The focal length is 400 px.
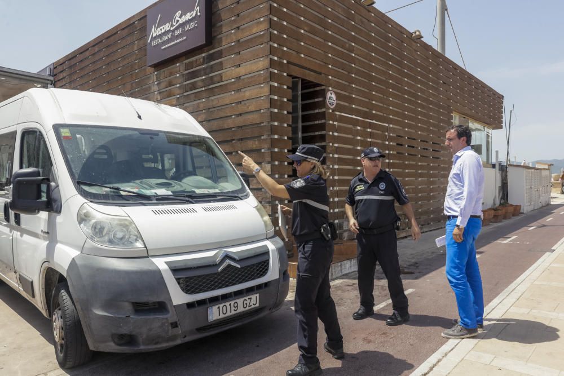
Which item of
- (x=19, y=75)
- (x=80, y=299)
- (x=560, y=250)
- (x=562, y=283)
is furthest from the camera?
(x=560, y=250)

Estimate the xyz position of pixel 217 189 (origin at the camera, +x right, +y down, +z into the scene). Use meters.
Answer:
(-0.66, 0.01, 4.09)

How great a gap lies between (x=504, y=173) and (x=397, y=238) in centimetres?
1380

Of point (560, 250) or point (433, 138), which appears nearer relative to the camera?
point (560, 250)

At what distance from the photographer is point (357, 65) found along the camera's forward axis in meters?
9.16

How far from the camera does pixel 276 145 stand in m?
6.81

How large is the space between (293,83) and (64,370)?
20.6 feet

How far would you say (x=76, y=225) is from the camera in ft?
10.4

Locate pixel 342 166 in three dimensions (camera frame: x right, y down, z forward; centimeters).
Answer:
(128, -46, 848)

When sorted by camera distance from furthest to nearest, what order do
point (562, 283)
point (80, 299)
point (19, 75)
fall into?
1. point (19, 75)
2. point (562, 283)
3. point (80, 299)

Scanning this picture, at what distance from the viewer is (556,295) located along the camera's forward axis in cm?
525

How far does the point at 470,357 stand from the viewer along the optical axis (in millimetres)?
3434

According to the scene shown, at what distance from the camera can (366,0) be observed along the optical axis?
9.78m

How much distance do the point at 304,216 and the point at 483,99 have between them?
17579mm

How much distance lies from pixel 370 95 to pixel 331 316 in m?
7.28

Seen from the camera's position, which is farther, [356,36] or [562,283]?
[356,36]

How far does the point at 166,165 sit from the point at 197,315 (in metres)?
1.60

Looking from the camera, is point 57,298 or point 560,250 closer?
point 57,298

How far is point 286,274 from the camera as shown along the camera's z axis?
3.89m

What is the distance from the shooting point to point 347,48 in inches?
347

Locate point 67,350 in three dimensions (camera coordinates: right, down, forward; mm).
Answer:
(-1742, 1322, 3232)

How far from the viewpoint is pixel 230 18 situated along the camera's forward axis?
24.3 feet

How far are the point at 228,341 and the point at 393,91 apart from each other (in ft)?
28.6
